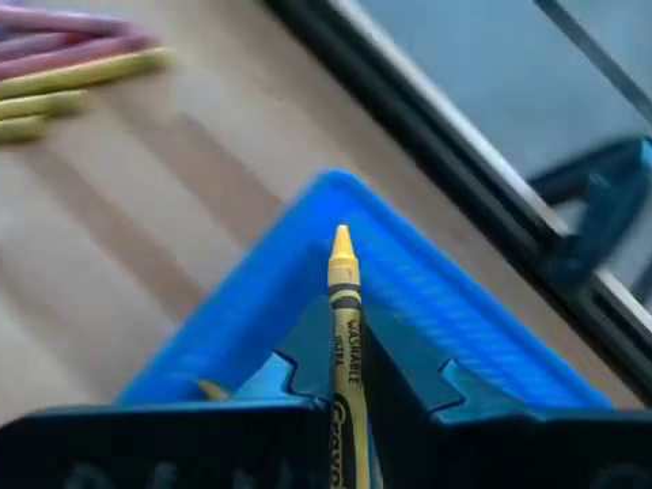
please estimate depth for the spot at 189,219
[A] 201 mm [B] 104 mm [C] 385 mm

A

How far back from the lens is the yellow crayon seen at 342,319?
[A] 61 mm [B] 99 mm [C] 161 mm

B

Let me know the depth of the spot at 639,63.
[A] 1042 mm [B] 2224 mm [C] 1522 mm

C

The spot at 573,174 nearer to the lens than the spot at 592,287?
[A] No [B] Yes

A

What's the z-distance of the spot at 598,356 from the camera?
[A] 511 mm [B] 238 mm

B

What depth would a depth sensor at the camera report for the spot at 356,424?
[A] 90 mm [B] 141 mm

A

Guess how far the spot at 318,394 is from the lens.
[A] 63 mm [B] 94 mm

A

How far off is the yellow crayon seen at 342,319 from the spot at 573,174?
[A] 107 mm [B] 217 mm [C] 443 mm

B

